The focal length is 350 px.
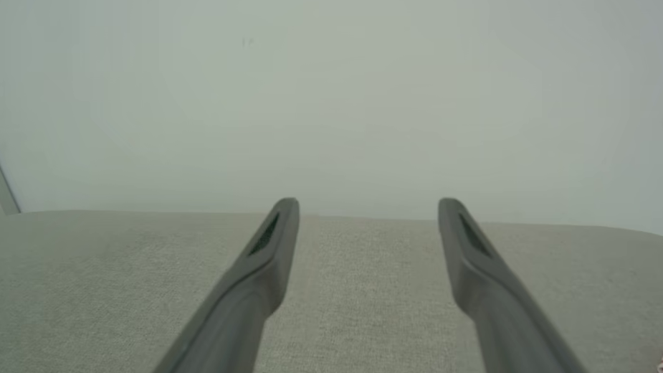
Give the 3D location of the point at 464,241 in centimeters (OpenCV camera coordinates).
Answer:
(3.4, 1.4, 8.7)

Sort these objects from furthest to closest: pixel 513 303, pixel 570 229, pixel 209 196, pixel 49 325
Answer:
pixel 209 196 → pixel 570 229 → pixel 49 325 → pixel 513 303

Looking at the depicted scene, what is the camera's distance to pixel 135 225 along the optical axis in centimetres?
53.1

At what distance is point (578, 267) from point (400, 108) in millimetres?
358

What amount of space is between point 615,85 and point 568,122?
0.274ft

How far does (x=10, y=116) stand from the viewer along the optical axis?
2.630ft

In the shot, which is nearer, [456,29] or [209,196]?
[456,29]

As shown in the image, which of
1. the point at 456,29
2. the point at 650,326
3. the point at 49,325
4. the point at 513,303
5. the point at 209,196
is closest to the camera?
the point at 513,303

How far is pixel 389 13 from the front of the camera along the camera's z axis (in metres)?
0.545

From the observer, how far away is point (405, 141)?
614 mm

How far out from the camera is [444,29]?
534 mm

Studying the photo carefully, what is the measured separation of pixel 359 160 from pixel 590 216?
42.8 centimetres

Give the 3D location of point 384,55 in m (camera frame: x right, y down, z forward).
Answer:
(0.086, -0.214, 0.569)

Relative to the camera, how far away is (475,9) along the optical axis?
51.4cm

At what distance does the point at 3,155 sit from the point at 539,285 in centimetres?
111.0

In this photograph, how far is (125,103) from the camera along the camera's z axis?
28.34 inches

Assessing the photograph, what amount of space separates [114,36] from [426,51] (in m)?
0.563

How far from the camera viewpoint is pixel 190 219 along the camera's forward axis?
54.6 cm

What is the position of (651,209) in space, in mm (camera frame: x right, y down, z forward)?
(557, 40, 556)

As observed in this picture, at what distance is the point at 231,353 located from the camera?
69mm

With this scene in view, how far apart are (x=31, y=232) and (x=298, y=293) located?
0.454 meters

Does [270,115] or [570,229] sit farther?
[270,115]

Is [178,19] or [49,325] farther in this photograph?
[178,19]
